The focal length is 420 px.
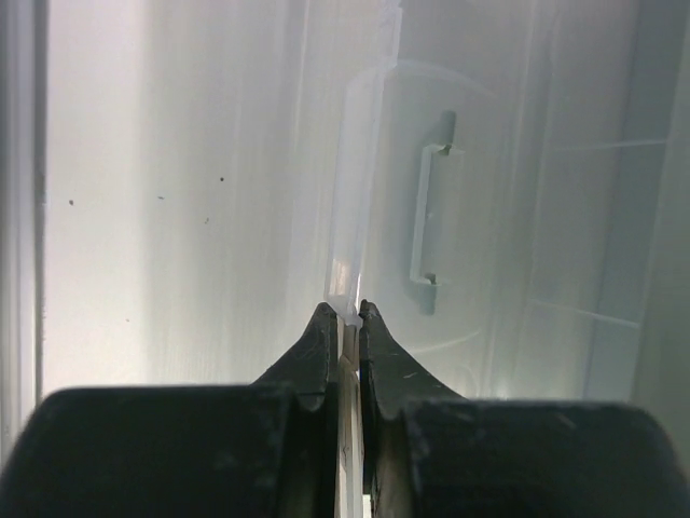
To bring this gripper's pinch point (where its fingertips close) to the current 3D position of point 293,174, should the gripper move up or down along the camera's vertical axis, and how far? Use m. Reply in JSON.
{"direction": "up", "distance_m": 0.079}

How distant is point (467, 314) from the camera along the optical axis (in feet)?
1.078

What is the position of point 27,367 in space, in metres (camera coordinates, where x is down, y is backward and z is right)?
(0.073, -0.282, -0.219)

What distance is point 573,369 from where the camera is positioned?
350 millimetres

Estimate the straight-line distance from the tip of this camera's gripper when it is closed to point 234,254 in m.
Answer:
0.168

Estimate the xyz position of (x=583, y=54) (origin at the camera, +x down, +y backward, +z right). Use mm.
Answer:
(-158, -321, 180)

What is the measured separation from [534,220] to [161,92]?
0.285m

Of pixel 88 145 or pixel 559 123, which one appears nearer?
pixel 88 145

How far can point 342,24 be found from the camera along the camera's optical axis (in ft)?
0.946

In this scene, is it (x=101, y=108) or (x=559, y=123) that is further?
(x=559, y=123)

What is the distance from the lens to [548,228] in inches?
13.06

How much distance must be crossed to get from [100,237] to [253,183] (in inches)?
4.22

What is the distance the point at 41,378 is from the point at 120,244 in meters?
0.107

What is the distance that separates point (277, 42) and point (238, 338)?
206 millimetres

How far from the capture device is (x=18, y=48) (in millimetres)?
262

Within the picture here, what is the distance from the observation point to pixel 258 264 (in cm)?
29.7

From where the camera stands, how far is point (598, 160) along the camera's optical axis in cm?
33.2

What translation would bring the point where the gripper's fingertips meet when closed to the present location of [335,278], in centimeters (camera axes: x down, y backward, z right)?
(-0.5, -15.8, -1.2)

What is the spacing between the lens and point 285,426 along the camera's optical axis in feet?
0.125

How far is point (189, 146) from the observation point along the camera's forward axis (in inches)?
11.04

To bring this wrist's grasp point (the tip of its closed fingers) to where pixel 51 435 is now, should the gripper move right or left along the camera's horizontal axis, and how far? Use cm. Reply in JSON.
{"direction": "left", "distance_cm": 2.4}

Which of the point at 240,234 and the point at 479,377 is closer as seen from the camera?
the point at 240,234

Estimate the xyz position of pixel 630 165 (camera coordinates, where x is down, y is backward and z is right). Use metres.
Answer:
(-0.076, -0.335, 0.225)

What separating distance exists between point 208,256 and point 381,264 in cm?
12.3

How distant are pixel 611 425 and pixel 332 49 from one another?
0.996 ft
